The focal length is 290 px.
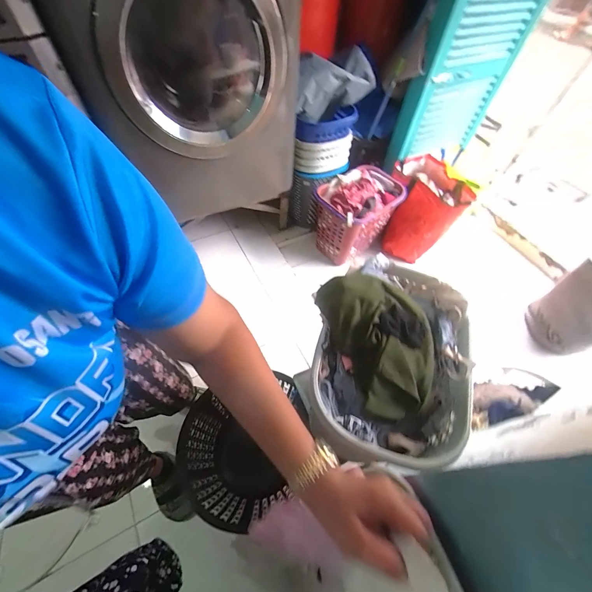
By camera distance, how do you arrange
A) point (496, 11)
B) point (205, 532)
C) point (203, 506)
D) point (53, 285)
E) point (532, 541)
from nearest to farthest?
1. point (53, 285)
2. point (532, 541)
3. point (203, 506)
4. point (205, 532)
5. point (496, 11)

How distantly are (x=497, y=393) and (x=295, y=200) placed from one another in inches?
50.44

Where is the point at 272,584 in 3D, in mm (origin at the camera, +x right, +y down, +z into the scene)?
(-73, 887, 877)

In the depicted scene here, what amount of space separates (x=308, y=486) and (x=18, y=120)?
1.172 feet

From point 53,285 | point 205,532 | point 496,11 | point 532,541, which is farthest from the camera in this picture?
point 496,11

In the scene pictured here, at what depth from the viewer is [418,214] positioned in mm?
1494

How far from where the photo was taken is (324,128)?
1235 mm

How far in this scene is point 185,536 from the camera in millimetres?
941

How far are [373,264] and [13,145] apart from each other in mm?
647

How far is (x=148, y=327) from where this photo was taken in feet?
0.88

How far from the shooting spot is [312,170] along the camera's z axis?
1.40 m

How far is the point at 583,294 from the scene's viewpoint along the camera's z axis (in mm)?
1271

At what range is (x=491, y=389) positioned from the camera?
103.7 cm

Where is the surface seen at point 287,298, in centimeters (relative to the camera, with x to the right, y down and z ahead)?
(-4.5, 1.6, 154.1)

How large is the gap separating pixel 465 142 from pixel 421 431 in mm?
1828

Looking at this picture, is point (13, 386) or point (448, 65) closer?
point (13, 386)

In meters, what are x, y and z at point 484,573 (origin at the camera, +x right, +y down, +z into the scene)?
(0.385, 0.569, 0.584)

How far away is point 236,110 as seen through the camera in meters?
1.29

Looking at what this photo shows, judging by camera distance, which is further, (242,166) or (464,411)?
(242,166)

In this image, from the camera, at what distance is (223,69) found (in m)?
1.12

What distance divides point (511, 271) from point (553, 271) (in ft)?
0.74

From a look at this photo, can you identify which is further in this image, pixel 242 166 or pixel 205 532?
pixel 242 166

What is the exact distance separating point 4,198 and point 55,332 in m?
0.08
